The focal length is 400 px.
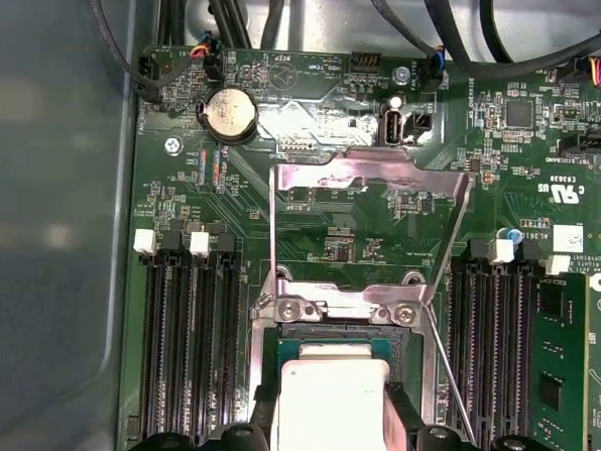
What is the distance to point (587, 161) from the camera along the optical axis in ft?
0.558

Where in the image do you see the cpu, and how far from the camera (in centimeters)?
(330, 412), 14.5 centimeters

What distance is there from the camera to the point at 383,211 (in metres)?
0.167

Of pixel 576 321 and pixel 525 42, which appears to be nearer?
pixel 576 321

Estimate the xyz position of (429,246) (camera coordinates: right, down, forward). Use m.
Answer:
(0.054, 0.009, 0.167)

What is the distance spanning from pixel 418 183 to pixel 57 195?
0.359 feet

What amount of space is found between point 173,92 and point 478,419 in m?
0.185

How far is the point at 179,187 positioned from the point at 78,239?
0.047m

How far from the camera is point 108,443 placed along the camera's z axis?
156 millimetres

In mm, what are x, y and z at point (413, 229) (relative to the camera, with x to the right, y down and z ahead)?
(48, 2, 167)

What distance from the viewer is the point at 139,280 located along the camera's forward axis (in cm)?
16.2

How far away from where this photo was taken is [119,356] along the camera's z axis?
0.525ft

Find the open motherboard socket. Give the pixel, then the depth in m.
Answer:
(338,310), 0.157 m

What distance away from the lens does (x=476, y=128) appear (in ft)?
0.560

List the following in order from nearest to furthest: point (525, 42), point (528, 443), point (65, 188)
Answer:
point (528, 443), point (65, 188), point (525, 42)

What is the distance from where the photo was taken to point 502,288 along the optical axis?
16.1 cm

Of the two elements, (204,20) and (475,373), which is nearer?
(475,373)

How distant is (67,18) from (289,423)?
0.504 ft

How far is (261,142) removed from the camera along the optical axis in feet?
0.555
